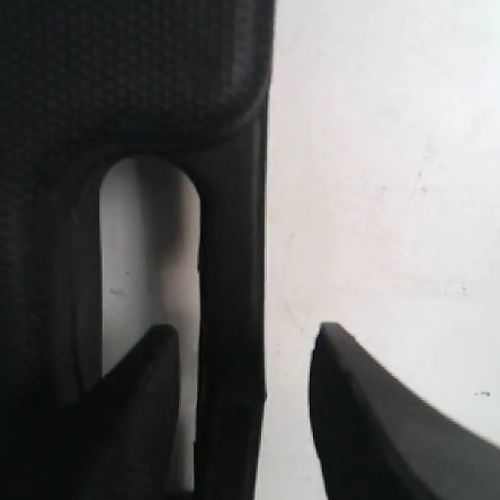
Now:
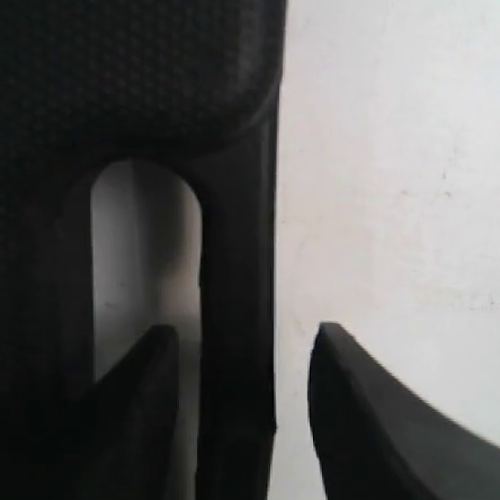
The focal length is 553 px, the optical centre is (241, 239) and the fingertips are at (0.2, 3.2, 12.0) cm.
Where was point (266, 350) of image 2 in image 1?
[257, 329]
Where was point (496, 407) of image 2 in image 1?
[469, 386]
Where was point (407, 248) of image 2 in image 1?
[386, 239]
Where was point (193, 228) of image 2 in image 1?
[191, 219]
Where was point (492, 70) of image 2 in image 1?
[462, 76]
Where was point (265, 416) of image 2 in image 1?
[256, 387]
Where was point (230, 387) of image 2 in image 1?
[226, 358]
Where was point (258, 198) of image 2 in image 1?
[250, 188]
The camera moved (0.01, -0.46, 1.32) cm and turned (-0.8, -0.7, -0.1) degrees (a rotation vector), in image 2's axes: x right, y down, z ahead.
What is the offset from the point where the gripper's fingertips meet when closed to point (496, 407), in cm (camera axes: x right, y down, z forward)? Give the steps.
Match in image 1: (469, 386)
Lens distortion: small
With the camera's turn undone = (469, 386) rotated by (0.8, 0.7, 0.1) degrees = (476, 379)
Disparity in y = 379 - 407 = -28 px
Pixels from centre = 379 - 239 = 140 px
Depth = (focal length × move down - pixels from centre × move ahead) / disparity = (553 × (-0.46) - 140 × 1.32) / (-28) = (-254.38 - 184.8) / (-28) = -439.18 / (-28) = 15.7 cm
Right of the camera ≈ 7.1 cm
Down from the camera ≈ 4.7 cm
Offset = (right, down, depth) - fingertips = (7.1, 4.7, 15.7) - (0.2, 3.2, 12.0) = (6.9, 1.5, 3.7) cm
Between the fingers? no
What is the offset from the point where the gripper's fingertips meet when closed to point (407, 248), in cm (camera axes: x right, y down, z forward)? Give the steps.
Match in image 1: (386, 239)
Lens distortion: small
With the camera's turn undone = (386, 239) rotated by (0.8, 0.7, 0.1) degrees = (393, 232)
Disparity in y = 232 - 248 = -16 px
Pixels from centre = 232 - 239 = -7 px
Depth = (focal length × move down - pixels from centre × move ahead) / disparity = (553 × (-0.46) - (-7) × 1.32) / (-16) = (-254.38 - (-9.24)) / (-16) = -245.14 / (-16) = 15.3 cm
Right of the camera = (x - centre x) × depth / focal length = (407 - 241) × 15.3 / 553 = 4.6 cm
Down from the camera = (y - centre y) × depth / focal length = (248 - 239) × 15.3 / 553 = 0.2 cm
Offset = (right, down, depth) - fingertips = (4.6, 0.2, 15.3) - (0.2, 3.2, 12.0) = (4.4, -3.0, 3.3) cm
Between the fingers? no
